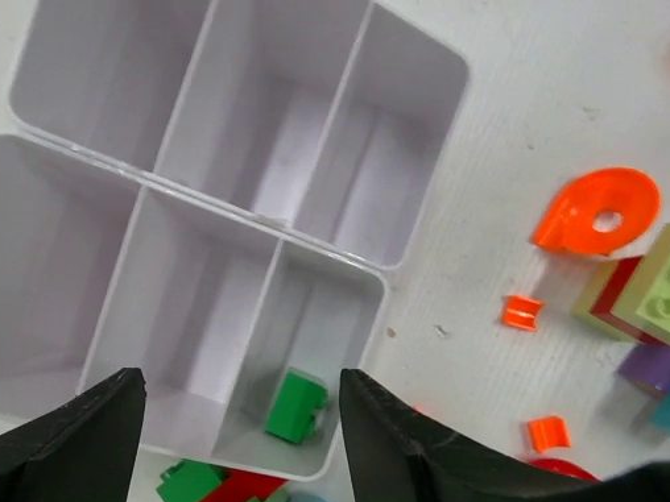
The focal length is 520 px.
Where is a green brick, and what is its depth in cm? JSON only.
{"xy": [191, 480], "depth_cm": 26.6}
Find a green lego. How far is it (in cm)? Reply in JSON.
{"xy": [302, 395], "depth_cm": 25.6}
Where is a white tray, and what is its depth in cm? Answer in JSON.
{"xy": [170, 214], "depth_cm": 21.4}
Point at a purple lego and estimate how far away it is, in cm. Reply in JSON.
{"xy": [648, 368], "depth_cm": 26.1}
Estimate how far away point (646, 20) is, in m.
0.268
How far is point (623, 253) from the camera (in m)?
0.271
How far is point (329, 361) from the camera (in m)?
0.287
